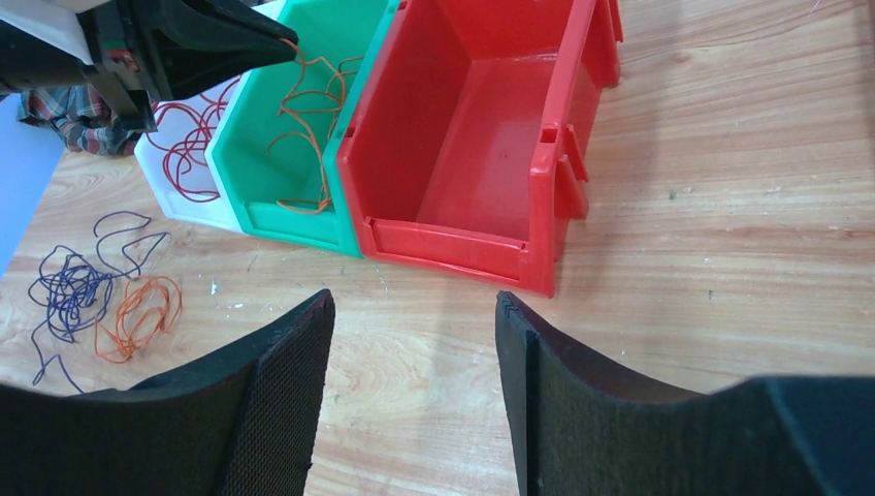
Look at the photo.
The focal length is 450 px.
Query: After going 3 inches forward, am I still short of the red bin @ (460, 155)?
Result: yep
Query: Give the lateral move that would center the gripper on the red bin. Give it in inches. No need to be exact. Count right as positive.
Result: 1
